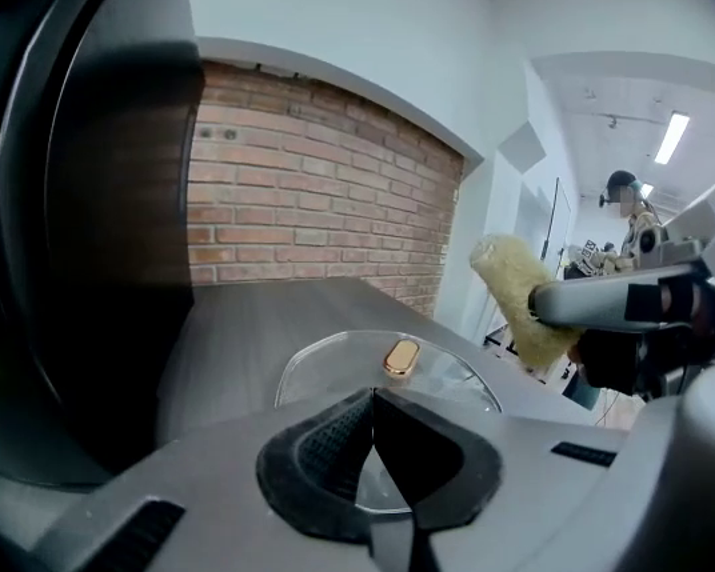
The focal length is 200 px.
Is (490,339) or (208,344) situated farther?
(490,339)

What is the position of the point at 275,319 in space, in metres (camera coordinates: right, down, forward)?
(-0.178, 0.072, 0.418)

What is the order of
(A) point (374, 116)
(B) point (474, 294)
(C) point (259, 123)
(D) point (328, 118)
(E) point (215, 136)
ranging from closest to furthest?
1. (E) point (215, 136)
2. (C) point (259, 123)
3. (D) point (328, 118)
4. (A) point (374, 116)
5. (B) point (474, 294)

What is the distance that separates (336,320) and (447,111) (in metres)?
0.904

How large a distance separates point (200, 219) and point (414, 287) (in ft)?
3.103

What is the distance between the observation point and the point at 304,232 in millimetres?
660

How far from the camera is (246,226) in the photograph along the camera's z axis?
1.835 feet

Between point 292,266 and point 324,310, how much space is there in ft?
0.873

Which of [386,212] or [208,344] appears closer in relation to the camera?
[208,344]

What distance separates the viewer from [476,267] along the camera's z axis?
0.423ft

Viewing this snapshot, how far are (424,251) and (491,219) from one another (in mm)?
399

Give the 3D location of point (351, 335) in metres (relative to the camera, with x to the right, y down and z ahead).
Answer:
(-0.012, 0.098, 0.389)

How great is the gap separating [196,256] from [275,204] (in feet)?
0.933

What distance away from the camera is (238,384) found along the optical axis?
0.769 feet

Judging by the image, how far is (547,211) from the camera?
152.0 centimetres

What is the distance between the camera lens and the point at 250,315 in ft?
1.360

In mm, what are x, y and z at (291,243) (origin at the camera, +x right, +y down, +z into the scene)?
(-220, -142, 648)

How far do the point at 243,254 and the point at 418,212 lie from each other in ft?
2.448

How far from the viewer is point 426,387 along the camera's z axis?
0.872ft

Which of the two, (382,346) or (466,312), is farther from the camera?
(466,312)

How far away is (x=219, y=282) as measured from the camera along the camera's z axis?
56.4 centimetres

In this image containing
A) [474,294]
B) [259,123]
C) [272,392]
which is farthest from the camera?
[474,294]

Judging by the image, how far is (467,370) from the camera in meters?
0.301
